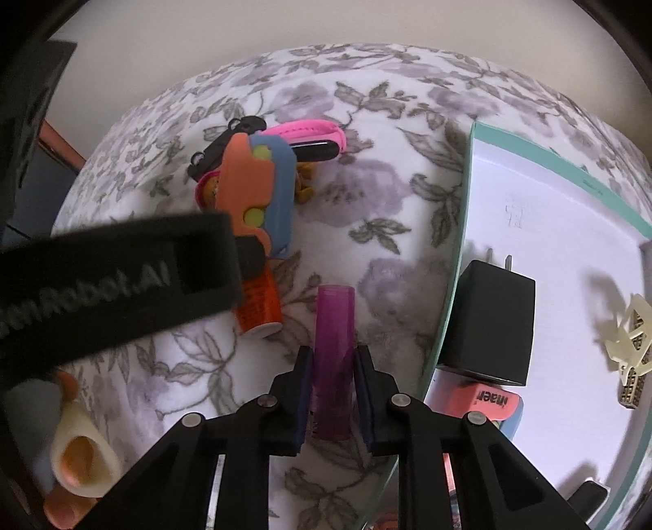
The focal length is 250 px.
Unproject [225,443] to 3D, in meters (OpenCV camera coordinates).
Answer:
(-0.033, 0.049, 0.063)

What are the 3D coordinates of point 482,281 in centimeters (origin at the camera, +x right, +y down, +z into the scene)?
(6.7, -0.3, 9.6)

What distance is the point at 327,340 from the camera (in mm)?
118

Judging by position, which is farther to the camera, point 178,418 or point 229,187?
point 178,418

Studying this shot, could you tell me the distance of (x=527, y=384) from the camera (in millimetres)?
98

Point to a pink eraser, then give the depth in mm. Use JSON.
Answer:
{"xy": [485, 402], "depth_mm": 86}

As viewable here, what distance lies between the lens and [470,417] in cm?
6.5

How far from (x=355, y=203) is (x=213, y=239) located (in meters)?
0.123

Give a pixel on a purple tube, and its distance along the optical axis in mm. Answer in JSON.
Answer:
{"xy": [334, 326], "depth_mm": 119}

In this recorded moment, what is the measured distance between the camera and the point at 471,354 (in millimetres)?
87

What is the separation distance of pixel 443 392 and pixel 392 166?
0.143 metres

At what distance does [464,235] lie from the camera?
98mm

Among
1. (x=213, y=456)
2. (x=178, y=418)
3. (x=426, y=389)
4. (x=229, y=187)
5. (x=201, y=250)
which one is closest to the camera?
(x=201, y=250)

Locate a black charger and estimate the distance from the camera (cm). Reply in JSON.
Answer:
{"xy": [489, 322], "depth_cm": 9.0}

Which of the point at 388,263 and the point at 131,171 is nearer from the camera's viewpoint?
the point at 388,263

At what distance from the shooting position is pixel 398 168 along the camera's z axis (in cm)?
15.2

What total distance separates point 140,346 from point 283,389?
0.152m

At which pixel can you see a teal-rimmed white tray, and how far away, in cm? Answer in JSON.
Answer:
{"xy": [461, 245], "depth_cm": 9.8}

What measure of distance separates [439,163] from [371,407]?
6.19 inches

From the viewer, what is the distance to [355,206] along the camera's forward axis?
0.493ft

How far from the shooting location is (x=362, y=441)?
0.113 metres
